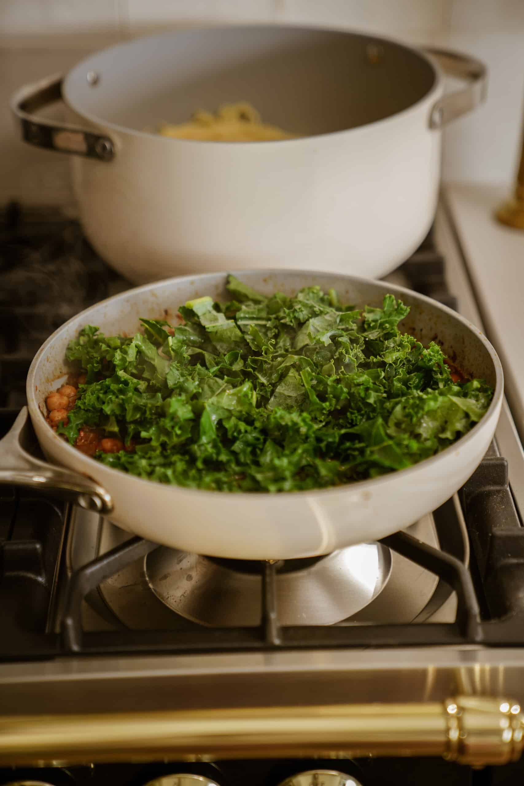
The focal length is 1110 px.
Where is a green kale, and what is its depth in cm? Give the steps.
Pixel: (272, 392)
Edge pixels: (80, 392), (492, 392)
Size in pixels = 492 - 80 = 412 px
Real size ≈ 23.7 cm
Distance = focal length · real size / size in pixels = 1110 · 23.7 / 412 = 63.9 cm
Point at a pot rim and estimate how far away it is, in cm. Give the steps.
Pixel: (222, 144)
Edge pixels: (62, 97), (442, 78)
Size in pixels = √((442 - 62)² + (97 - 78)²) = 380 px
Real size ≈ 26.8 cm
Distance = focal length · real size / size in pixels = 1110 · 26.8 / 380 = 78.3 cm
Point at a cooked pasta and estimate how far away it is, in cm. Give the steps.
Pixel: (227, 126)
Edge pixels: (159, 127), (296, 135)
Size in pixels = √((296 - 159)² + (135 - 127)²) = 137 px
Real size ≈ 11.2 cm
Distance = focal length · real size / size in pixels = 1110 · 11.2 / 137 = 90.7 cm
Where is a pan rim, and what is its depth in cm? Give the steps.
Pixel: (265, 496)
Edge pixels: (26, 390), (501, 394)
Size in pixels = √((501 - 26)² + (394 - 390)²) = 475 px
Real size ≈ 25.2 cm
Distance = focal length · real size / size in pixels = 1110 · 25.2 / 475 = 58.9 cm
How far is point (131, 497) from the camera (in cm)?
57.5
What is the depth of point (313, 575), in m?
0.652
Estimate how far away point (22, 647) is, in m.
0.586
